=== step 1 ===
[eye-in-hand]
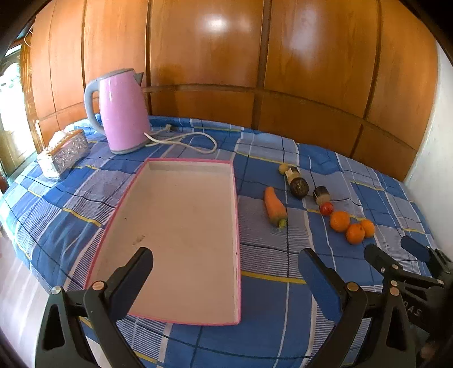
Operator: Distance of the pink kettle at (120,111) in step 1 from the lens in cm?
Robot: Around 36.0 cm.
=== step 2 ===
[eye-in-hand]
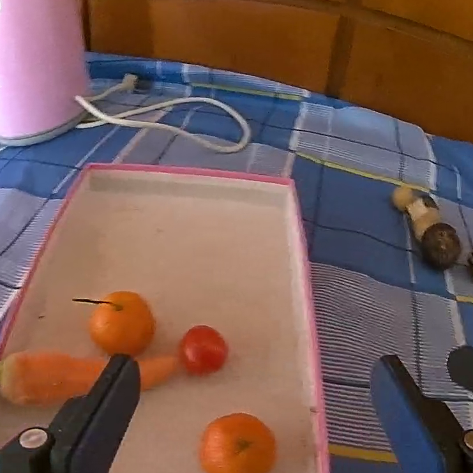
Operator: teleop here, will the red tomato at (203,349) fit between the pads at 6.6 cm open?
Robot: Yes.
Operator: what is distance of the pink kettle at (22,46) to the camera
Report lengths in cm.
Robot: Around 32.6 cm.
